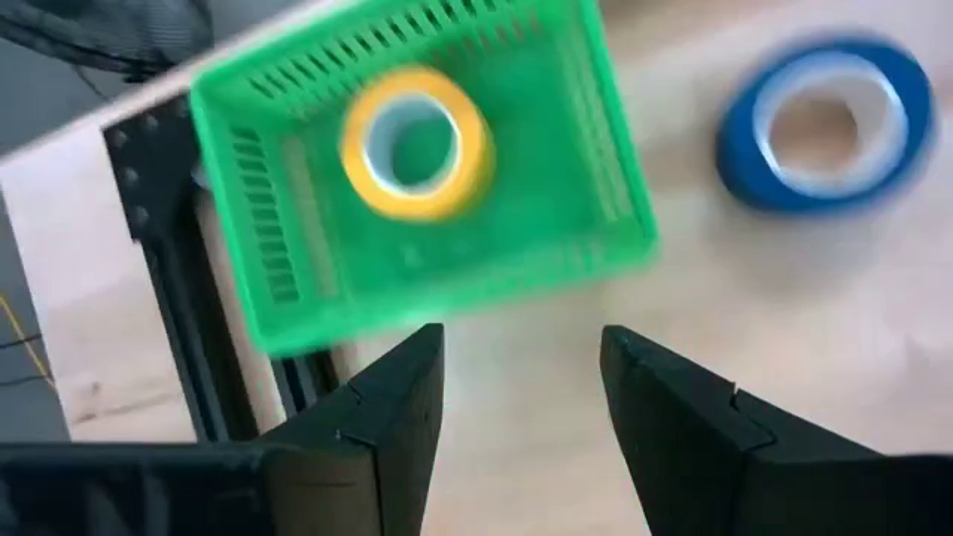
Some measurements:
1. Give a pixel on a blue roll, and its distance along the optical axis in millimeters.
825,127, 183 mm
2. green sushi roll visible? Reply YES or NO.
NO
